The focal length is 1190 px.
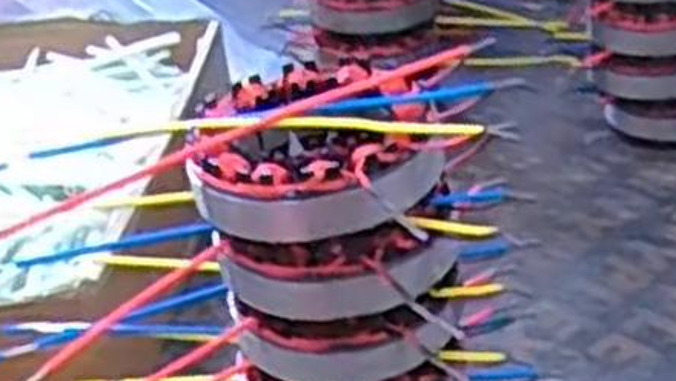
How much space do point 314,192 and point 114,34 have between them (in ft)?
1.456

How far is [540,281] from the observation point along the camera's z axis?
64.0 centimetres

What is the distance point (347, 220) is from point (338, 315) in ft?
0.127

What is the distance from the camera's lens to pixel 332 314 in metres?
0.403

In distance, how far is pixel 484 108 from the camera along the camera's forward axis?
79.4 centimetres

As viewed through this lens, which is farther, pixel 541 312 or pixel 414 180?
pixel 541 312

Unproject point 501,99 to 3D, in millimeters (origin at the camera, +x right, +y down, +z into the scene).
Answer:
(112, -62, 805)

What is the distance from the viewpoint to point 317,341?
0.419 meters

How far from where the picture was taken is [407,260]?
0.405m

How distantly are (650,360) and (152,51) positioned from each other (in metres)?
0.380

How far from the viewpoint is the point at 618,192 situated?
0.719 meters

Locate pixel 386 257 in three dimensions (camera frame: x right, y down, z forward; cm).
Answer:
(1.6, 2.2, 39.9)

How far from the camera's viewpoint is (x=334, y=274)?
1.310 feet

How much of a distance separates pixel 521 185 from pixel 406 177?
36.7 cm

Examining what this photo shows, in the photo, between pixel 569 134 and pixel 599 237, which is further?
pixel 569 134

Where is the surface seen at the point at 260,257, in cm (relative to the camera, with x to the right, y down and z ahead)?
(-2.6, 2.3, 40.9)

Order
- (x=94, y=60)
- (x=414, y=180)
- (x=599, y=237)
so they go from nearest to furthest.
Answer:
(x=414, y=180)
(x=599, y=237)
(x=94, y=60)

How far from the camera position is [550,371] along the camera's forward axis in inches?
22.82

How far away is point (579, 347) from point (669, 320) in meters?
0.053

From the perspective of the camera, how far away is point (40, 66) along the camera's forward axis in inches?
30.85

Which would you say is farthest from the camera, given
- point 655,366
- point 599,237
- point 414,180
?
point 599,237

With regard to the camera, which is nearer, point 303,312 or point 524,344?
point 303,312

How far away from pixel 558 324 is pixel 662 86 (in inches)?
7.93
